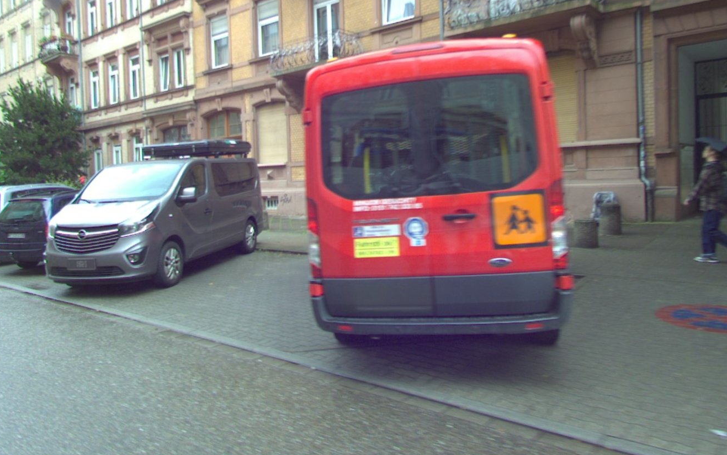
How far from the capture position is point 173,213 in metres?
8.17

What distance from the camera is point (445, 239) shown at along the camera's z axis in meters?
4.02

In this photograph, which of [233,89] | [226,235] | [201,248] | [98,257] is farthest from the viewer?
[233,89]

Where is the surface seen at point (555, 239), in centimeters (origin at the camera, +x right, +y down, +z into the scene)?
(132, 7, 396)

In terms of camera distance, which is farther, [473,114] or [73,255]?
[73,255]

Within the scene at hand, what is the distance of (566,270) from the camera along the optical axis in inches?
153

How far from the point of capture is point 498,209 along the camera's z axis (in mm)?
3998

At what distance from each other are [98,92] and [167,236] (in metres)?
21.9

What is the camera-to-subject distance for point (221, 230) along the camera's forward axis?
9.68 metres

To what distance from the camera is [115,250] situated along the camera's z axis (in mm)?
7371

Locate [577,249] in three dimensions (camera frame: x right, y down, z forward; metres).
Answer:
(1.50, 0.15, 4.07)

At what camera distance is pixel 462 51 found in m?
3.98

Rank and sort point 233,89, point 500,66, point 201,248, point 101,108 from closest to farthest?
1. point 500,66
2. point 201,248
3. point 233,89
4. point 101,108

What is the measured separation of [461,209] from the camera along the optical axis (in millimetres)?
4011

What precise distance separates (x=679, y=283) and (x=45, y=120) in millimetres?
26017

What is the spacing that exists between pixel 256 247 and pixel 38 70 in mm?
26494

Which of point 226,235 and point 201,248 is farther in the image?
point 226,235

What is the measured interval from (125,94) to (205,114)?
6.27m

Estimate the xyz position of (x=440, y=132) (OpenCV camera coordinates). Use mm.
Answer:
(554, -671, 4034)

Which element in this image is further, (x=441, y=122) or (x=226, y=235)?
(x=226, y=235)

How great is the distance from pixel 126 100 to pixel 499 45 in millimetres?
24324

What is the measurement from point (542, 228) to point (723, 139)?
213 inches

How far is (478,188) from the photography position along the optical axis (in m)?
4.03
